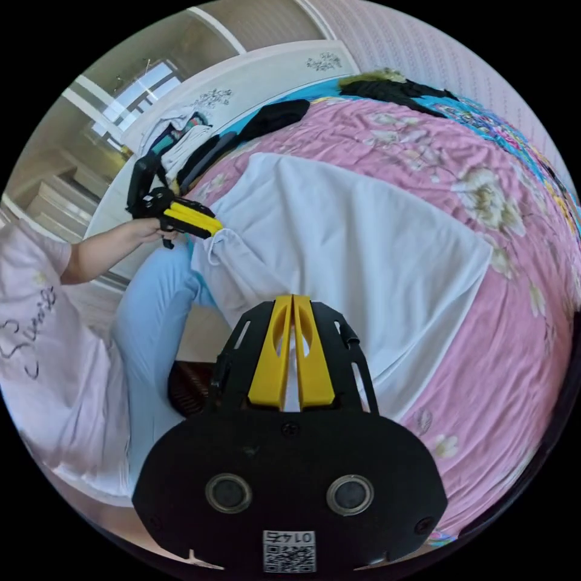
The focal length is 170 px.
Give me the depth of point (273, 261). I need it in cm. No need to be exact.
Its depth is about 24 cm.

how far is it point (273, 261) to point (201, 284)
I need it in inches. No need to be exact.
About 13 in.

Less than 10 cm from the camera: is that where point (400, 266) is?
No.

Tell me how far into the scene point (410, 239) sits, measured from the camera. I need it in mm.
Approximately 176 mm.

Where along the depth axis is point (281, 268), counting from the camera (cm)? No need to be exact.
23 cm, roughly.

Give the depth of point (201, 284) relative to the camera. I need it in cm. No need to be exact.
Somewhere near 46 cm.

